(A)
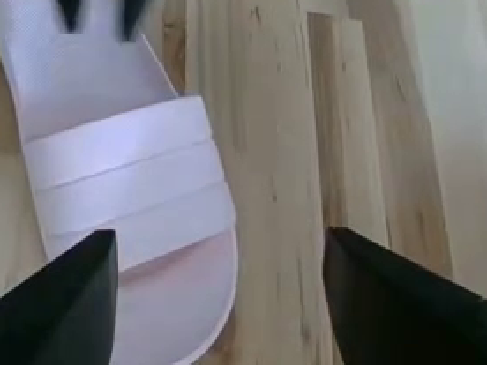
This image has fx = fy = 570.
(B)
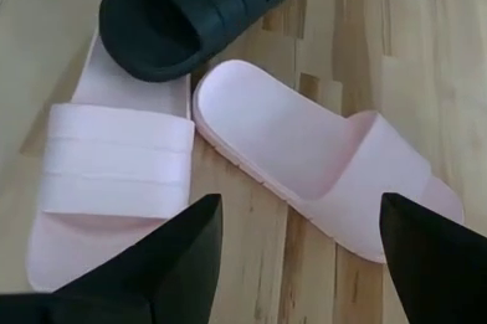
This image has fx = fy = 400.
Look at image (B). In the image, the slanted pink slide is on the right.
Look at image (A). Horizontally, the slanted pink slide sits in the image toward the left.
